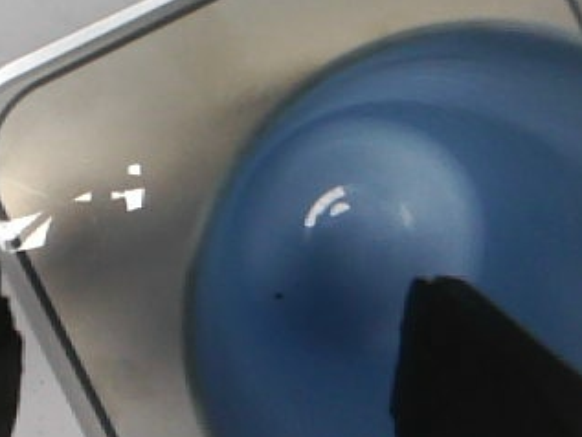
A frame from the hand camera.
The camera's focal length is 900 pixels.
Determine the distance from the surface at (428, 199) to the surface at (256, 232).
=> 1.5 in
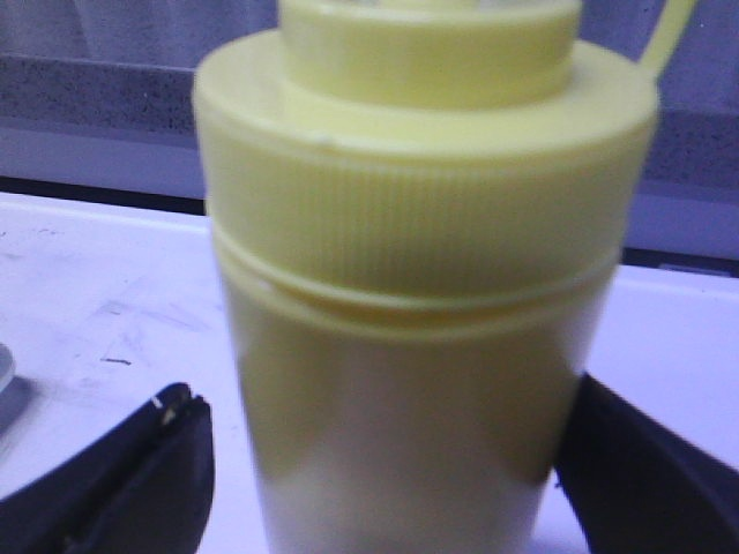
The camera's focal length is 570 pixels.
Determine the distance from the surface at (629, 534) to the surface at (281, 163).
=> 2.9 in
